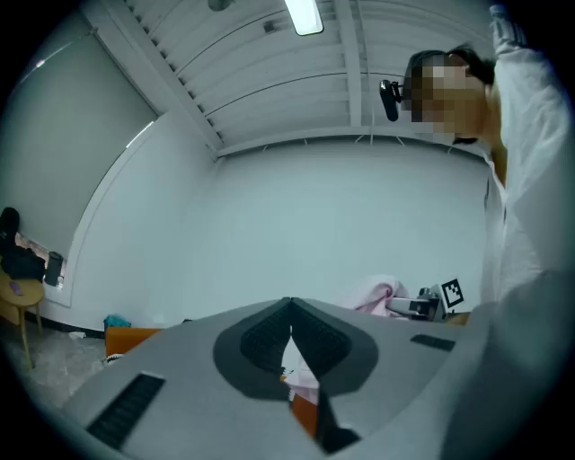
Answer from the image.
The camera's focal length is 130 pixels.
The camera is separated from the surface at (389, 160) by 103.7 cm.
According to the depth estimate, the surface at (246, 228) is 112.6 cm from the camera.
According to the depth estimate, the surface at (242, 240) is 108.6 cm from the camera.
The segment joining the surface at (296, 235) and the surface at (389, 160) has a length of 115.2 cm.
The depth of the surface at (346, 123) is 121.0 cm.
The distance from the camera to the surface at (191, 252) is 119.3 cm.
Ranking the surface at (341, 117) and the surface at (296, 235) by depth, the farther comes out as the surface at (341, 117).
